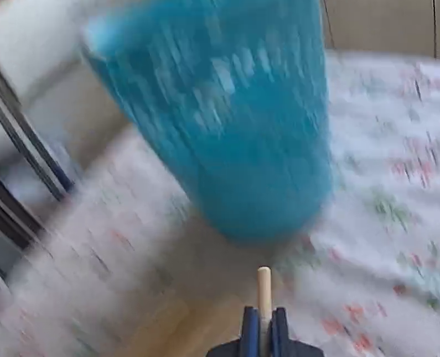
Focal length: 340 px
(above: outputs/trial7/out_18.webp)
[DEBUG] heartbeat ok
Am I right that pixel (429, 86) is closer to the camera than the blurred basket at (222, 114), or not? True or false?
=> False.
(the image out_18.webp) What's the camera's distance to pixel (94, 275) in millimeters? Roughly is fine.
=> Approx. 260mm.
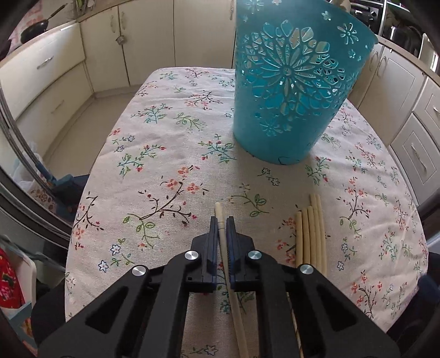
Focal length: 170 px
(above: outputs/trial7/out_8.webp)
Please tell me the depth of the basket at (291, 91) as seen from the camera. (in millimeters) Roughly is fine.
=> Approx. 100mm.
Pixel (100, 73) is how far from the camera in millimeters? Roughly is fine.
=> Approx. 842mm.
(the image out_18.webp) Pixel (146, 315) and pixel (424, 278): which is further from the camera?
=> Pixel (146, 315).
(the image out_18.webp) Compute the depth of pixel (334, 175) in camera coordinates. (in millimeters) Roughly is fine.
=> Approx. 245mm.
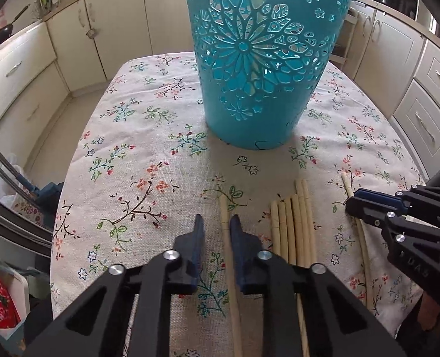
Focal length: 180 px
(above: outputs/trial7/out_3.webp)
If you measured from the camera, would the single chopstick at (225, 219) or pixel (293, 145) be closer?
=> The single chopstick at (225, 219).
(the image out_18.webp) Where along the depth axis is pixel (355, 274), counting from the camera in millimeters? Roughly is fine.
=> Approx. 182mm.
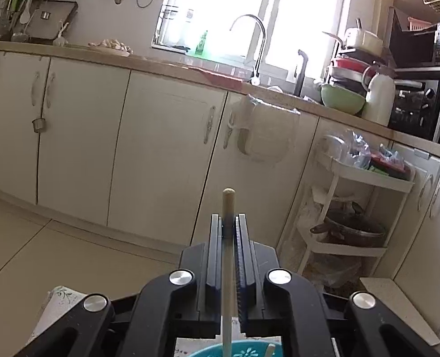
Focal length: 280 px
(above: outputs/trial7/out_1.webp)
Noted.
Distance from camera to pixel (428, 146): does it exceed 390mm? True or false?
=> True.
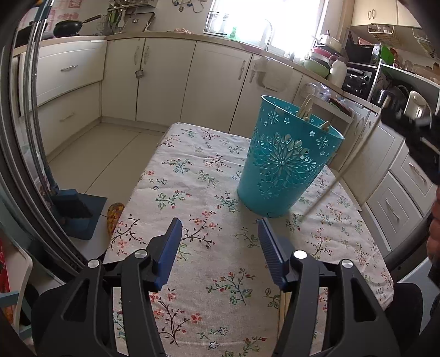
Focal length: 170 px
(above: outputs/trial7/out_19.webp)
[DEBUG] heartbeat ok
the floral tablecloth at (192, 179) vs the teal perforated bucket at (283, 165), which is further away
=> The floral tablecloth.
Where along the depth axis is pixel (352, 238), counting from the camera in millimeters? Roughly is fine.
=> Approx. 249mm.
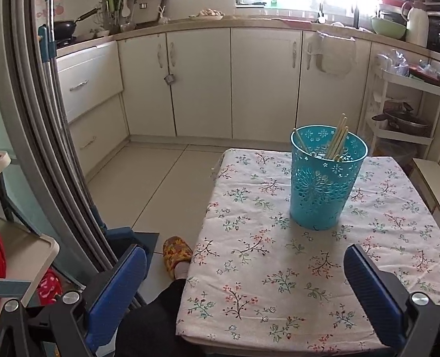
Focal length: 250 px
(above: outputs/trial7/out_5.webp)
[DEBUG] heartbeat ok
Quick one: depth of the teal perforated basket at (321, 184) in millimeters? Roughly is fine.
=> Approx. 350mm.
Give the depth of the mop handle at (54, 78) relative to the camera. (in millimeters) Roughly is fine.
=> Approx. 438mm.
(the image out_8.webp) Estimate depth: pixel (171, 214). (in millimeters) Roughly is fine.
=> Approx. 131mm.
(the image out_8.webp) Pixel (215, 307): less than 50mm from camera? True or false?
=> False.
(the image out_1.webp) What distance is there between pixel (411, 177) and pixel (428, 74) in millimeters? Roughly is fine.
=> Approx. 576mm.
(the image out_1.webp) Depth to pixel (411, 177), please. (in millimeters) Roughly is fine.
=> Approx. 845mm.
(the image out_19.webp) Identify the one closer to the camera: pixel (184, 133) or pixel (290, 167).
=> Pixel (290, 167).
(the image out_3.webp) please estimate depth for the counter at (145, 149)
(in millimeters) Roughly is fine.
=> Approx. 163mm.
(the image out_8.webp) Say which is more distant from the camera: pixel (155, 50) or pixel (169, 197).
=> Pixel (155, 50).
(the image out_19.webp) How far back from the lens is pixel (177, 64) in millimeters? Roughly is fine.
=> Approx. 910mm.
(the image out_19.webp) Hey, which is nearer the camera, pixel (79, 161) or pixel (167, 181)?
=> Pixel (167, 181).
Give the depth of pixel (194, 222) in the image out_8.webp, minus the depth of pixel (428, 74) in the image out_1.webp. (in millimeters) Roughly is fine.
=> -837mm.
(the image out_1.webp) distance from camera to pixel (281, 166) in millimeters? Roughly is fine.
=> Approx. 1045mm.
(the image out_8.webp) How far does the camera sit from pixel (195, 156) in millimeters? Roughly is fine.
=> Approx. 167mm.
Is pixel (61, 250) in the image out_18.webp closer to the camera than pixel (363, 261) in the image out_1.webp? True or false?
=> True.
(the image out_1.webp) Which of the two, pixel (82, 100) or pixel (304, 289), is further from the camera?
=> Pixel (82, 100).
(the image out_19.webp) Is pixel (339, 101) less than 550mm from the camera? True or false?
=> False.
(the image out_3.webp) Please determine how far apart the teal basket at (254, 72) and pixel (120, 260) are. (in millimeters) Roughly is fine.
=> Approx. 159mm.
